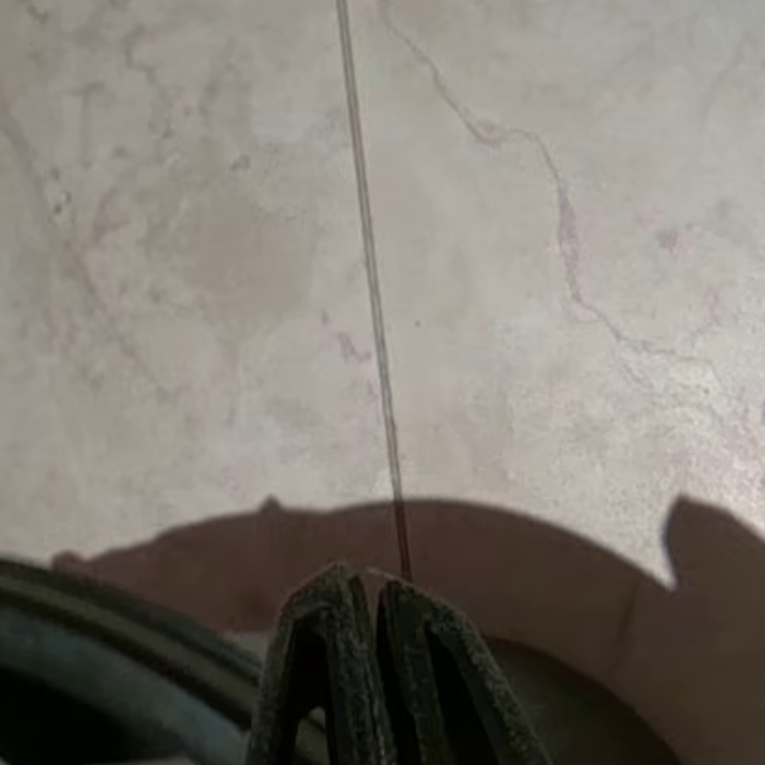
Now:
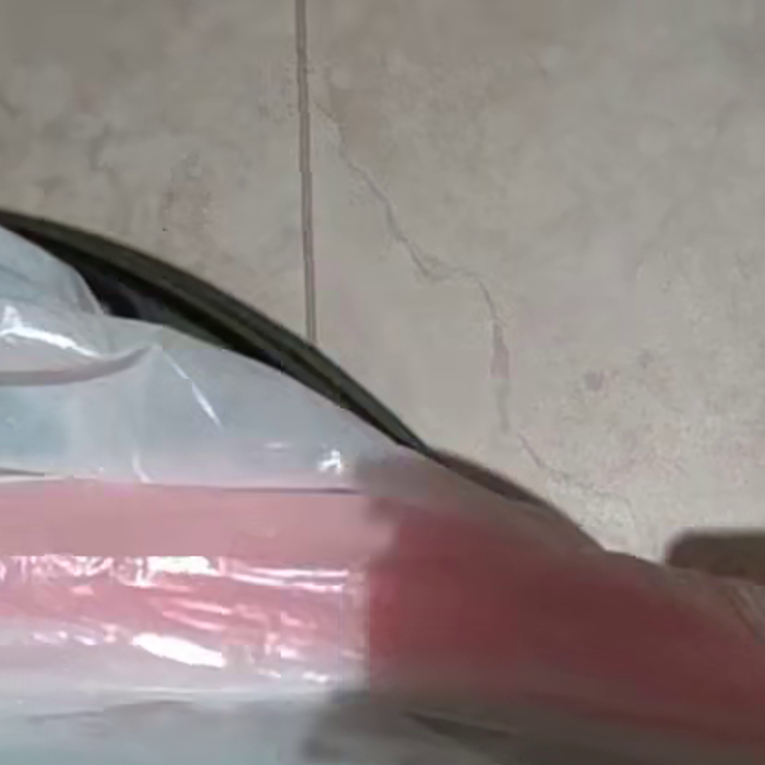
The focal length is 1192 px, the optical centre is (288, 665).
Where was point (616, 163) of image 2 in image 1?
out of view
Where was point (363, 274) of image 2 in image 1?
[414, 148]
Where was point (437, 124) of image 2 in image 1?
out of view
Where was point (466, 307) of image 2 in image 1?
[526, 172]
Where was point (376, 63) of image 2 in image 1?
out of view
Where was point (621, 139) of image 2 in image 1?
out of view
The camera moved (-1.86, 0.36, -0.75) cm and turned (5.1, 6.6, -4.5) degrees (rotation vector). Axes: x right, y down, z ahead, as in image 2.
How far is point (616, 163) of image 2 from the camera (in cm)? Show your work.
In image 1: out of view, so can't triangulate
Estimated depth: about 38.8 cm
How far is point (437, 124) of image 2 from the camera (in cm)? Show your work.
In image 1: out of view, so can't triangulate
Estimated depth: about 40.6 cm
